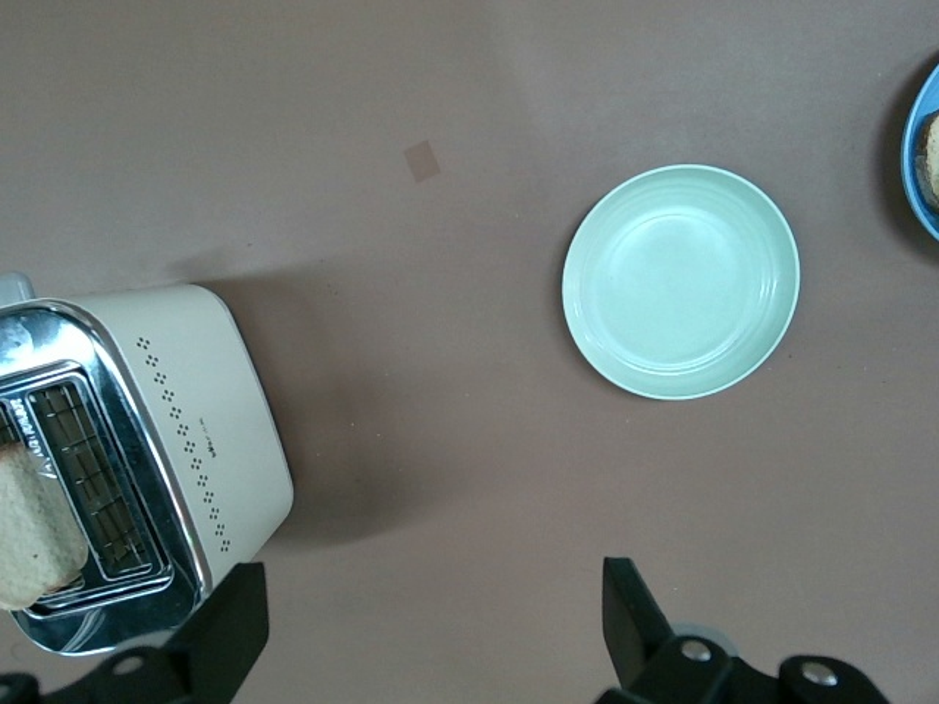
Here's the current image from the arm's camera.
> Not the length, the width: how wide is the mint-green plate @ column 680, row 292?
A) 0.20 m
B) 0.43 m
A)
